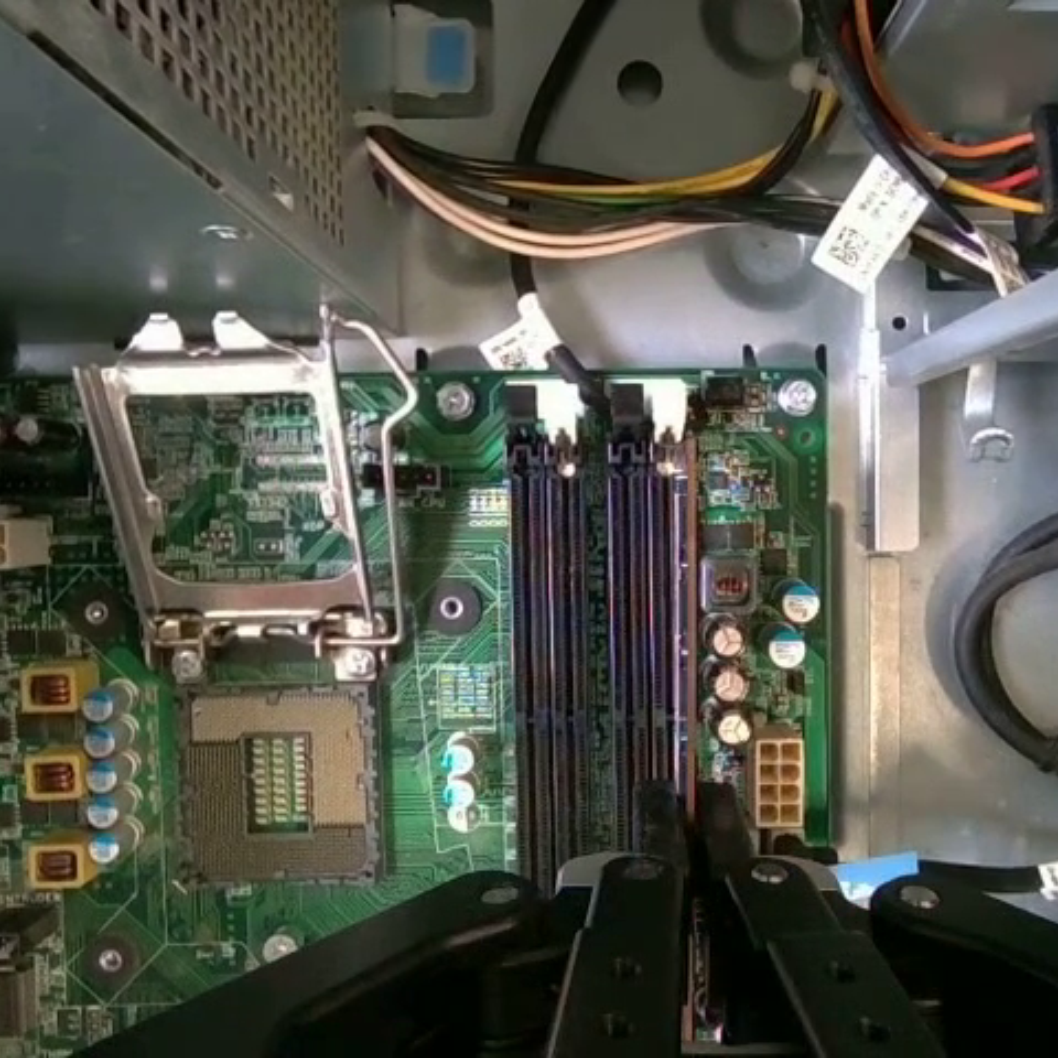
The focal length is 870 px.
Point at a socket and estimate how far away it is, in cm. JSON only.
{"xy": [276, 772], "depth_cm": 18.3}
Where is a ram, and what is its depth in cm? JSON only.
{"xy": [682, 638], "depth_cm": 17.6}
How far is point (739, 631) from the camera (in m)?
0.177
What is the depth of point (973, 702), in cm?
19.8
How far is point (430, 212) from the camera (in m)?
0.173
